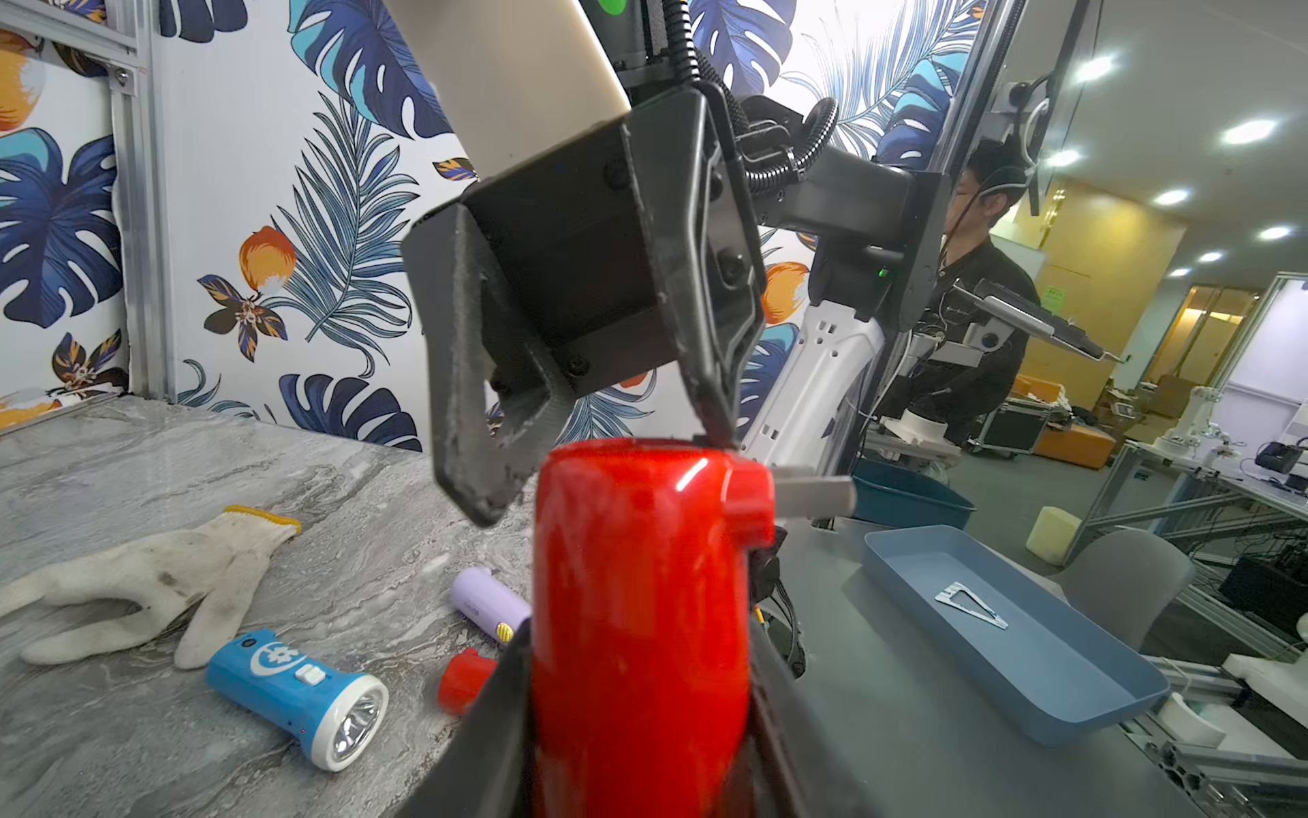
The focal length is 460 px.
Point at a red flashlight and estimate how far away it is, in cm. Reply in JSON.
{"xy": [635, 566], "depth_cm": 6.4}
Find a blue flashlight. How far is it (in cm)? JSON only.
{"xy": [298, 690], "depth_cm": 28.9}
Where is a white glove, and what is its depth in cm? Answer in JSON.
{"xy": [154, 574], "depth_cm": 34.3}
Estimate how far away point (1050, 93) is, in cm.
46.5
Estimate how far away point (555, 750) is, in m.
0.066
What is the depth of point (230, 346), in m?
0.674
